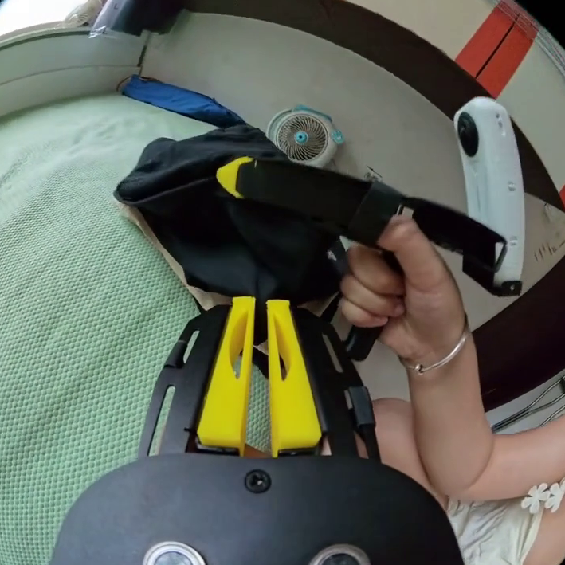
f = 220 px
> Where along the depth axis is point column 236, row 134, counting from the camera in centimeters?
48.9 cm.
> Can you tell if point column 319, row 156 is closer to the camera than point column 92, row 183? Answer yes or no.
No.
> depth from camera for point column 181, row 174
(Unit: centimeters)
34.0 cm.
> I'd like the distance from the camera to point column 379, row 127. (Unit: centimeters)
107.2 cm.
> If you stretched a string from point column 92, row 183 straight to point column 125, row 142, how long would it be in centimeters?
28.0 cm.
> hey which is further back, point column 147, row 177 or point column 125, row 142
Point column 125, row 142.
> How much is the distance from point column 319, row 156 to point column 181, row 174 in centimeters?
98.1 cm.
